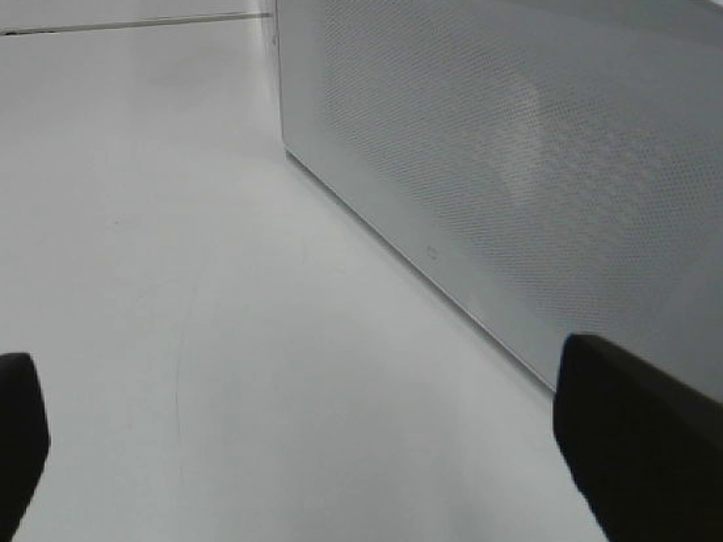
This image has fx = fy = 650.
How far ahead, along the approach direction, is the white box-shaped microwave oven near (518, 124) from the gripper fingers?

about 0.218 m

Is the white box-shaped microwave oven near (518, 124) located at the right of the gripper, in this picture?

yep

